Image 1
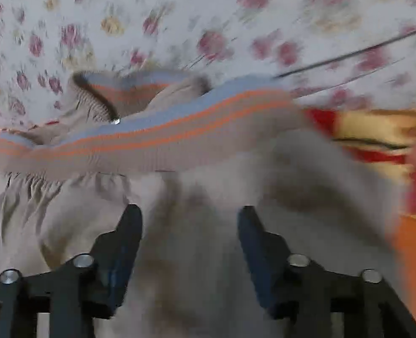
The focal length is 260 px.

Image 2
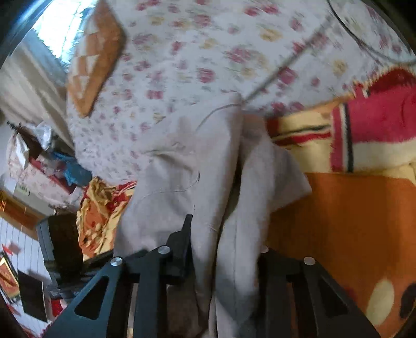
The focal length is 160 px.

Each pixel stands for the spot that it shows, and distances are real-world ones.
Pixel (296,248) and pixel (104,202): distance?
721 mm
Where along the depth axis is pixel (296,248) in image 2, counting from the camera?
114 mm
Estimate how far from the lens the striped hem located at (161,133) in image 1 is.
174 mm
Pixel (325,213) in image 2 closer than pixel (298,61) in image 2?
Yes
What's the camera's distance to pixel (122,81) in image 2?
309 mm
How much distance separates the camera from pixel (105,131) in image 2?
455 mm
